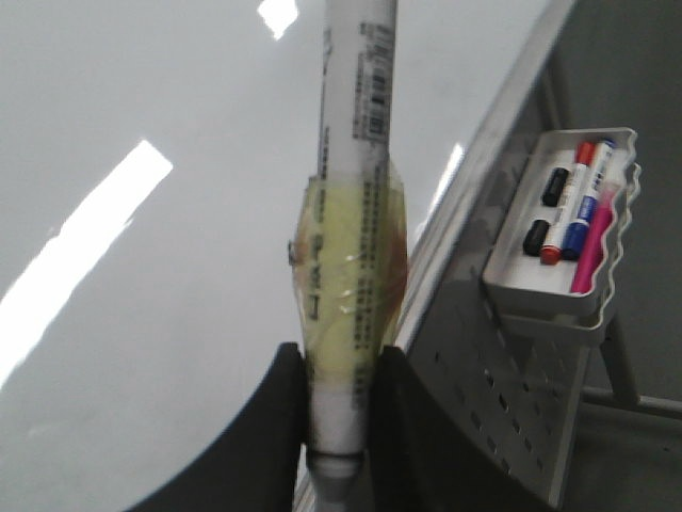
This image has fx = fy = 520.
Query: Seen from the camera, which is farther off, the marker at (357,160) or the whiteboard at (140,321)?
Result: It's the whiteboard.
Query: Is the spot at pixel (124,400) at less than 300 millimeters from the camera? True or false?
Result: true
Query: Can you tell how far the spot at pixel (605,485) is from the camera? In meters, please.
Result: 0.937 meters, roughly.
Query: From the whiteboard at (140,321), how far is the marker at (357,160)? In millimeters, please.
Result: 169 millimeters or so.
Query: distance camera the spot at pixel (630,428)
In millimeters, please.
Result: About 992 millimeters.
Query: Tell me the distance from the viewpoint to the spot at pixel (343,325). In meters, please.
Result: About 0.099 meters.
